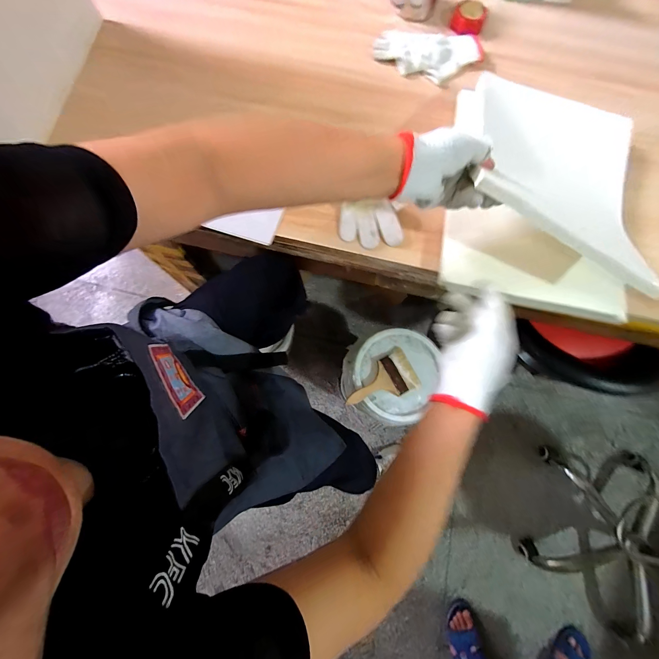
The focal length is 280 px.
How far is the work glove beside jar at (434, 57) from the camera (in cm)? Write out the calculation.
Opposite edges: (372, 52), (482, 59)
Actual size across the line of sight ≈ 21.1 cm
Apparent size = √((482 − 372)² + (59 − 52)²) = 110 px
Depth = focal length × actual size / apparent size = 280 × 21.1 / 110 = 53.7 cm
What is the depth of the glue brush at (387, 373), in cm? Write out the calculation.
Opposite edges: (346, 402), (411, 365)
Actual size across the line of sight ≈ 19.3 cm
Apparent size = √((411 − 346)² + (402 − 365)²) = 75 px
Depth = focal length × actual size / apparent size = 280 × 19.3 / 75 = 72.1 cm
